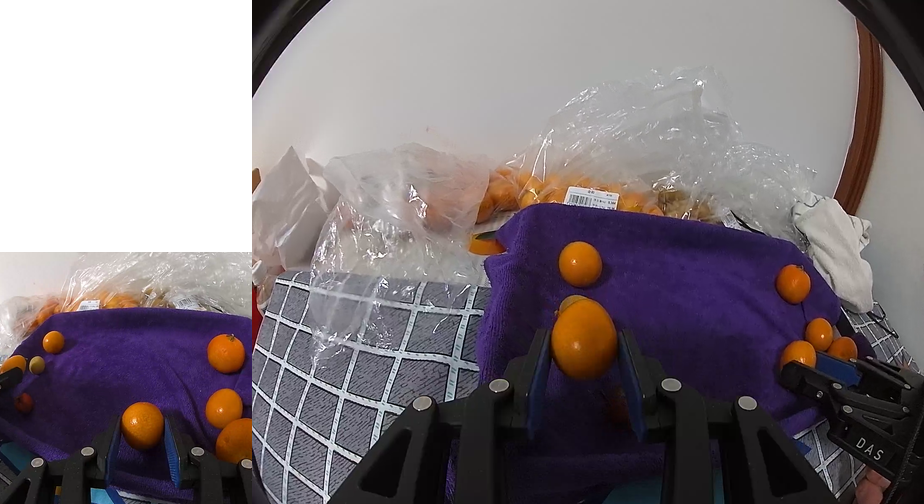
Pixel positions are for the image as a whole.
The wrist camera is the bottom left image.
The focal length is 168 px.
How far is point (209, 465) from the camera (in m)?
0.07
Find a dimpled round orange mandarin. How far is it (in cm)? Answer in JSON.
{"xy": [142, 425], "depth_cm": 10.3}
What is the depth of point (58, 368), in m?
0.20
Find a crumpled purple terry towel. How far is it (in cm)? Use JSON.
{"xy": [133, 360], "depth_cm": 19.8}
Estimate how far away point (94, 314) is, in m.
0.24
